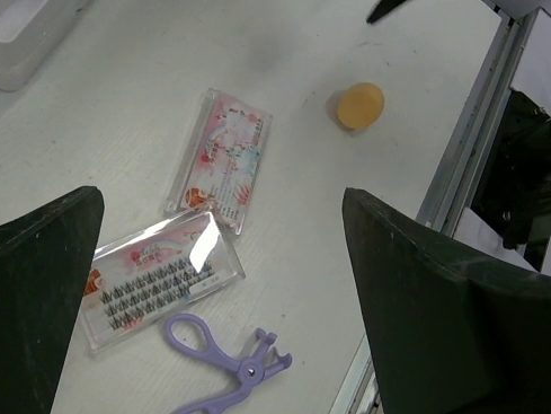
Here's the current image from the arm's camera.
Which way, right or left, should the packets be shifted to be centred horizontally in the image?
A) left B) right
B
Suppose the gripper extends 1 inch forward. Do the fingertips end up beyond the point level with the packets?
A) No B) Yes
A
